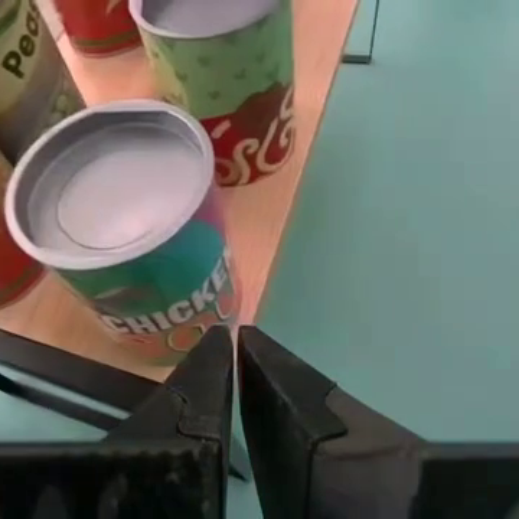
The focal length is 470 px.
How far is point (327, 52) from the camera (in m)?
0.27
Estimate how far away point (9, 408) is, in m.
0.36
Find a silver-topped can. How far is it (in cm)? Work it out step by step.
Position in the image: (111, 203)
Edges: (77, 293), (211, 152)
Apparent size = sqrt((211 - 77)^2 + (293 - 152)^2) = 195 px
Physical size ≈ 5.7 cm
Depth = focal length * physical size / apparent size = 470 * 5.7 / 195 = 13.7 cm
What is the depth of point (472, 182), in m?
0.37
